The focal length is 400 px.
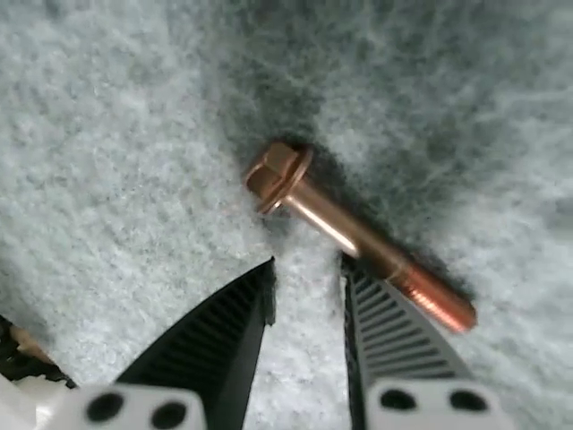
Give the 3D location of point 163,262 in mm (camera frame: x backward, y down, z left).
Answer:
(-169, 20, 51)

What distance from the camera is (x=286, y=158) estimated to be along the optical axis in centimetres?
12.4

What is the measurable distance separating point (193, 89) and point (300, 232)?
59mm

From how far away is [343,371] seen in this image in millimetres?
179

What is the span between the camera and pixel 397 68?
0.110 metres

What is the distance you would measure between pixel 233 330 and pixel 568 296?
112 millimetres

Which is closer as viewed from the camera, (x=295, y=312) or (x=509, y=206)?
(x=509, y=206)

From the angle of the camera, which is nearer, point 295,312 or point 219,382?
point 219,382

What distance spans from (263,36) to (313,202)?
5.0cm

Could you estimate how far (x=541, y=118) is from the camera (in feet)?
0.358

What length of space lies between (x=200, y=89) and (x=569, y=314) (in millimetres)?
144

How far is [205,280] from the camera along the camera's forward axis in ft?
0.556

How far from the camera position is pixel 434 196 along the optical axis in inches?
5.03

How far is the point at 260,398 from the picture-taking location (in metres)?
0.207

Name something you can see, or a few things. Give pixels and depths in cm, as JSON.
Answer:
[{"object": "loose bolt", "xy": [349, 233], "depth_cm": 13.0}]

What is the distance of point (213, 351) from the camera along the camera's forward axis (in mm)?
95

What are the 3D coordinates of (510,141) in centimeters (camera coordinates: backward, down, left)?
(-11.4, -2.1, -6.3)

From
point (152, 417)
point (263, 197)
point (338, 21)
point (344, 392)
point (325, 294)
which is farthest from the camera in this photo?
point (344, 392)
